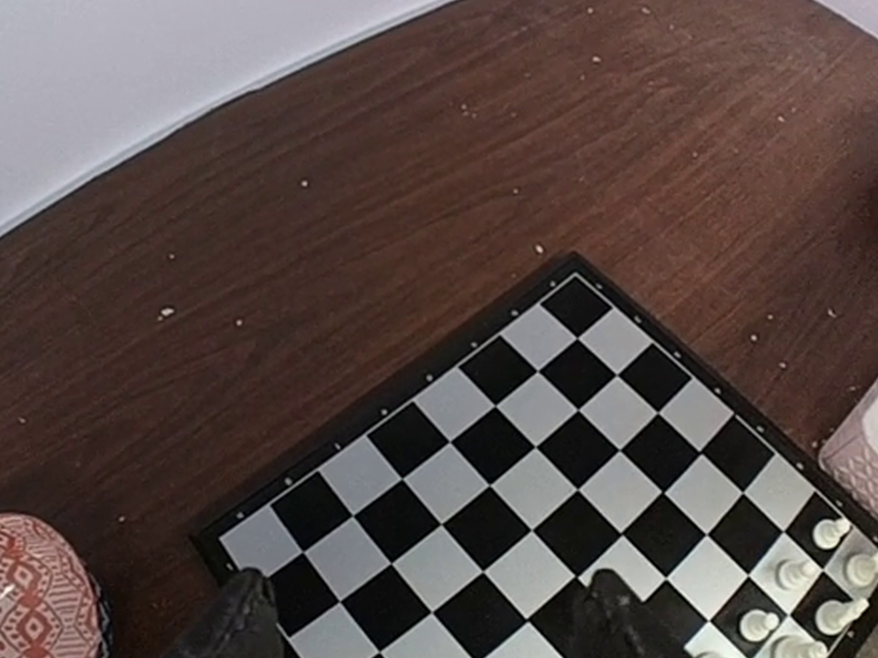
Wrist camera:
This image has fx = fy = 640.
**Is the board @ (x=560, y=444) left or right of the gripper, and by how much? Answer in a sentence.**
The sideways correction needed to align the end effector with the board @ (x=560, y=444) is 3 inches right.

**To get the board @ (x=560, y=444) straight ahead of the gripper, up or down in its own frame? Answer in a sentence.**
In the gripper's own frame, pointing straight at the board @ (x=560, y=444) requires the gripper to move down.

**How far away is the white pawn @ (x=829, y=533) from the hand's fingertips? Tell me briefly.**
Distance from the fingertips to the white pawn @ (x=829, y=533): 11 inches.

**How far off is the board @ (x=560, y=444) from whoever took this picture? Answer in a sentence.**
The board @ (x=560, y=444) appears at a camera distance of 13 inches.

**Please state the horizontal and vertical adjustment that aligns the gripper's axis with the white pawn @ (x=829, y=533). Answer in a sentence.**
To line the gripper up with the white pawn @ (x=829, y=533) in its own frame, it should move 8 inches right and 6 inches down.

